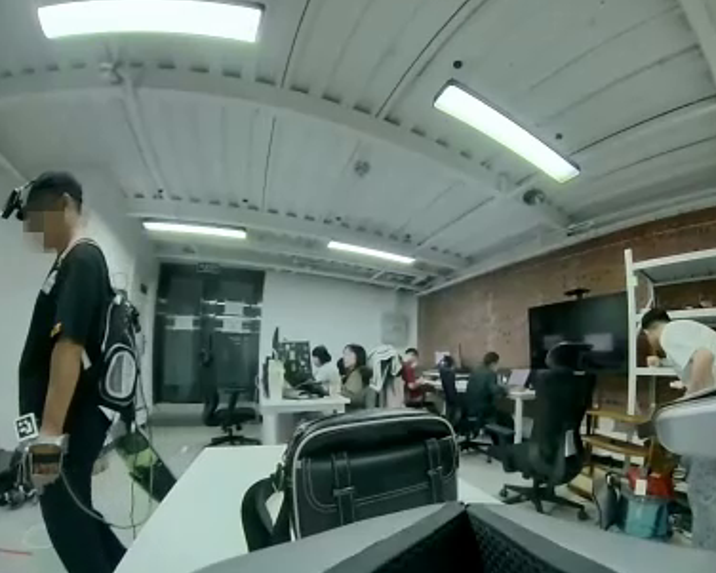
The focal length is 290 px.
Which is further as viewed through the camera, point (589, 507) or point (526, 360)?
point (526, 360)

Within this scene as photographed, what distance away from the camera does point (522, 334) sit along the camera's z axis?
324.9 centimetres

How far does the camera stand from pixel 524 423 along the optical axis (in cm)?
262.4

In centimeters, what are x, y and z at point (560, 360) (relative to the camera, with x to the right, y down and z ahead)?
(106.1, 35.6, 122.9)

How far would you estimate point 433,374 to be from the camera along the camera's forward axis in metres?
4.191

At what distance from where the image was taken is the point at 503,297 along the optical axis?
373.5 centimetres

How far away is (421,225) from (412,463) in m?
3.745

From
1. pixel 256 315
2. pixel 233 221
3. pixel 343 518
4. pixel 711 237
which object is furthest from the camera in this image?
pixel 256 315

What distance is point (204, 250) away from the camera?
4.488m

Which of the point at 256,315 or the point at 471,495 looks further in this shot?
the point at 256,315

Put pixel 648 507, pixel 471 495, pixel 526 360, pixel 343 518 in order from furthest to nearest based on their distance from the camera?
pixel 526 360 > pixel 648 507 > pixel 471 495 > pixel 343 518

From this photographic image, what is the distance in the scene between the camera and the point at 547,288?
3018mm

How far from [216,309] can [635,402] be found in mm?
5414

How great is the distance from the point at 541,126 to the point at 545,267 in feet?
6.124

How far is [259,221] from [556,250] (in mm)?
3668

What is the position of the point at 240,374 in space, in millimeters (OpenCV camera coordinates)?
(-1899, 1285, 4534)

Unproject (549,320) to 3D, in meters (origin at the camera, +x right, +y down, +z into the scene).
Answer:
(1.923, 0.272, 2.493)

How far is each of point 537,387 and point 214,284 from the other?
4799mm

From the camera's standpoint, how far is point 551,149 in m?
1.633

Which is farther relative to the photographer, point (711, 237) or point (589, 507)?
point (711, 237)

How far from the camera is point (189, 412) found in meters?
4.234

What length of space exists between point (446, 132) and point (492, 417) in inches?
107.47

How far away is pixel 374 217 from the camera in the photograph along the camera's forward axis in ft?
12.538
